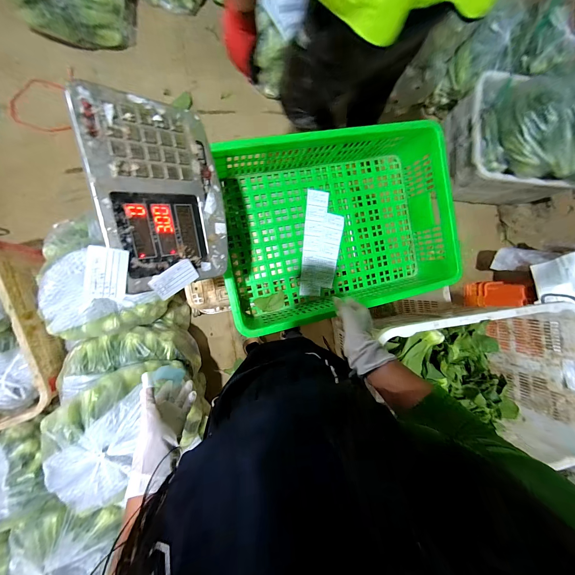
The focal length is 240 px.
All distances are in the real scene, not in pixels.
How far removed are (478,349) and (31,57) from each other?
2.293 metres

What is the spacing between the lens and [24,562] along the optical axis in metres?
0.824

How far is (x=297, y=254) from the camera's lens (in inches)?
26.87

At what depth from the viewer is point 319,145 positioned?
570 millimetres

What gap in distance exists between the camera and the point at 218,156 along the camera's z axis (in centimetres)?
51.8

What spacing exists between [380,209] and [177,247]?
1.994 ft

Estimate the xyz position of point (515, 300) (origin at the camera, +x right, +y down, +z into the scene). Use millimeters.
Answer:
(1126, 64, 1210)

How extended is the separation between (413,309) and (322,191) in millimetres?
897

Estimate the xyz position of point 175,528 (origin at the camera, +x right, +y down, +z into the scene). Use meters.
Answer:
(-0.087, 0.188, 0.190)

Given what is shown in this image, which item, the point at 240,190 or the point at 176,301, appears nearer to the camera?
the point at 240,190

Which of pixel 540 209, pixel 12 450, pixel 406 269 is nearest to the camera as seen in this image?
pixel 406 269

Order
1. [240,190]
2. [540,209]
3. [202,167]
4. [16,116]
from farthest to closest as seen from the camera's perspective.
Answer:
[540,209] → [16,116] → [240,190] → [202,167]

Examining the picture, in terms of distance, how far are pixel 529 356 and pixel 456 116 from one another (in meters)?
1.171

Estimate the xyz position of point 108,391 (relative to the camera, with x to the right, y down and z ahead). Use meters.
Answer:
(-0.547, 0.318, 0.747)

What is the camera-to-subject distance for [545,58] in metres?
1.134

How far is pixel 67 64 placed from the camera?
3.929 feet

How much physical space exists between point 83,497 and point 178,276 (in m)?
0.828

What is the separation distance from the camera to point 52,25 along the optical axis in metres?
1.036

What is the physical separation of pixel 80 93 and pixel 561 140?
58.99 inches

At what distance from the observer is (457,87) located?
1234 mm

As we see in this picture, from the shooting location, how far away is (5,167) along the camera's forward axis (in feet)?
3.794

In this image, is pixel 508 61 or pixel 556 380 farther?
pixel 508 61

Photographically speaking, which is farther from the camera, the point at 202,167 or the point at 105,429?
the point at 105,429
